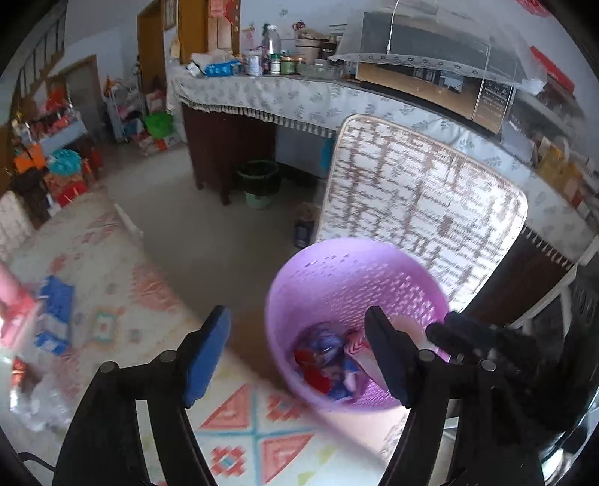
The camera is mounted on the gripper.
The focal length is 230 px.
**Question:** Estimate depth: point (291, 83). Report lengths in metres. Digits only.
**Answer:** 0.687

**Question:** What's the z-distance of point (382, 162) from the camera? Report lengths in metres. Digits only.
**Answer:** 0.386

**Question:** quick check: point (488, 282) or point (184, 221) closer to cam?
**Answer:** point (488, 282)

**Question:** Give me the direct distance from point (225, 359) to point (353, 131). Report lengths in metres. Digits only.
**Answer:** 0.430

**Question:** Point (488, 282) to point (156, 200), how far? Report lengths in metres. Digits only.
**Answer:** 2.053

